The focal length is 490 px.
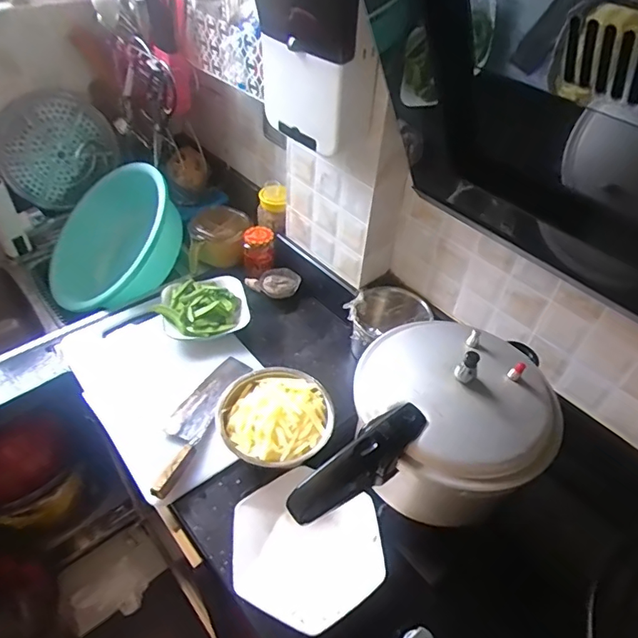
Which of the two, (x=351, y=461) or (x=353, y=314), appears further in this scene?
(x=353, y=314)

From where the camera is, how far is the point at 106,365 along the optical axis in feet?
3.26

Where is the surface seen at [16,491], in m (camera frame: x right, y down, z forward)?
(-0.722, 0.413, 1.176)

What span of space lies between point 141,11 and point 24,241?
0.61m

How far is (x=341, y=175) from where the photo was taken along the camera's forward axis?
908 mm

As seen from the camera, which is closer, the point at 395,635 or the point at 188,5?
the point at 395,635

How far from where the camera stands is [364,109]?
0.77m

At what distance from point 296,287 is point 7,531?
36.60 inches

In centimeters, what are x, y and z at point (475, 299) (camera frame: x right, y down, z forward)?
(28.9, -3.6, 91.3)

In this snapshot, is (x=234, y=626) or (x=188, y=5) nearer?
(x=188, y=5)

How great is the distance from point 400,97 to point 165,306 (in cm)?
68.9

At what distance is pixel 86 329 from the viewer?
1023 millimetres

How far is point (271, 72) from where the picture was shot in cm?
80.7

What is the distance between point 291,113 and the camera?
0.81m

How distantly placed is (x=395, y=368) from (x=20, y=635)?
1.07m

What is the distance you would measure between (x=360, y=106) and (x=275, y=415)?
19.66 inches

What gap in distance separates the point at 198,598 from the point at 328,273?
0.97 meters

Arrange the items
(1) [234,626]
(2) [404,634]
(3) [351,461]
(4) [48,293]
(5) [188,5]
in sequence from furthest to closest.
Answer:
(1) [234,626], (4) [48,293], (5) [188,5], (2) [404,634], (3) [351,461]

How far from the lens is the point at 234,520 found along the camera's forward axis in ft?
2.40

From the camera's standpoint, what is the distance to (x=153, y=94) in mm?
1073

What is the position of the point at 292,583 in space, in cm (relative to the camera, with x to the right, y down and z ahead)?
(-3.7, 36.6, 68.0)

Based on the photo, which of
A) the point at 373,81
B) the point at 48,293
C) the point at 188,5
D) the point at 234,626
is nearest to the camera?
the point at 373,81

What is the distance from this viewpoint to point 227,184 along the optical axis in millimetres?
1305
